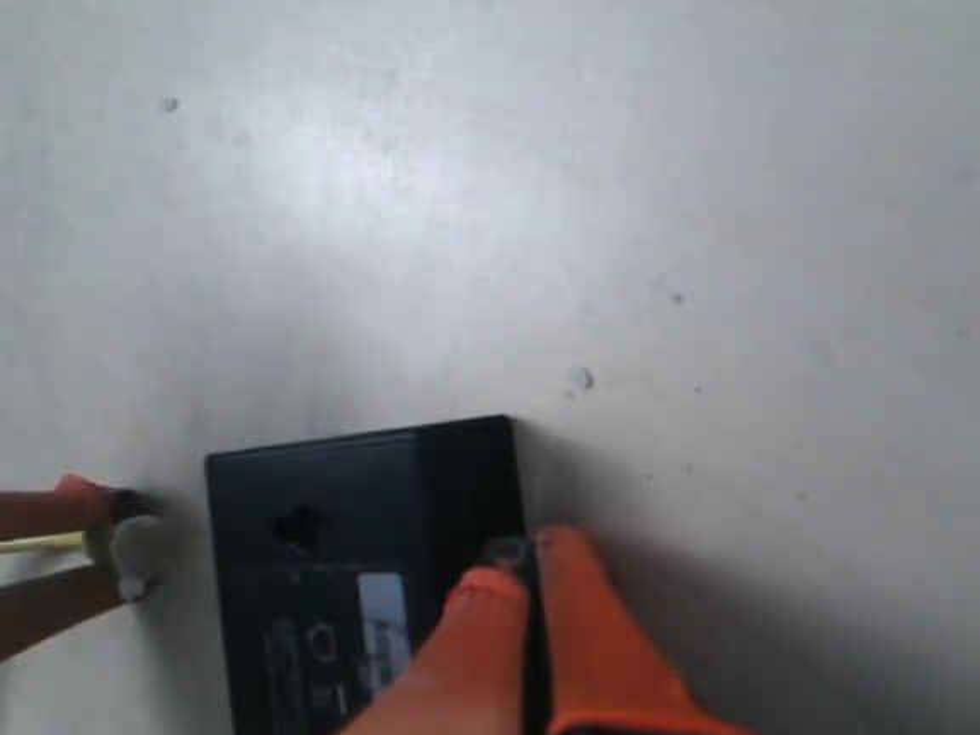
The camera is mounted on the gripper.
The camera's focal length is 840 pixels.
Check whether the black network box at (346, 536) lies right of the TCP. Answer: Nope
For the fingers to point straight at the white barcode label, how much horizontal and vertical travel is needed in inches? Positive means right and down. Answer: (-0.9, 0.0)
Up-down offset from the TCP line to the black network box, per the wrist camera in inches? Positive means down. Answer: -0.3
